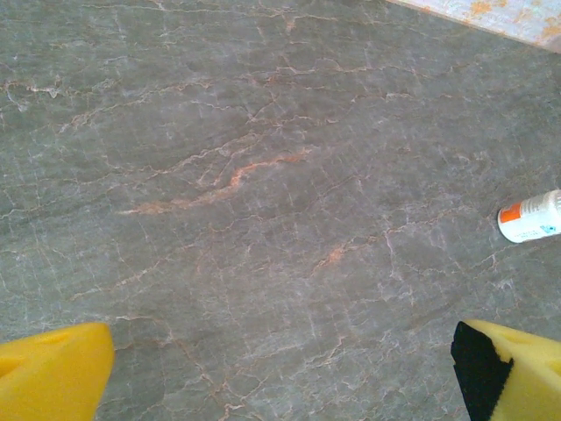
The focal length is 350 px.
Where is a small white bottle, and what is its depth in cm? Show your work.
Location: (532, 218)
Edges: (527, 199), (537, 238)
Span in the image = sqrt((537 - 527)^2 + (238 - 199)^2) = 40 px
True span: about 4.3 cm
Distance = focal length * true span / span in the image = 350 * 4.3 / 40 = 37.6 cm
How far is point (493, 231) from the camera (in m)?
0.390
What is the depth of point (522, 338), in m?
0.078
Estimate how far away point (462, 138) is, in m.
0.421
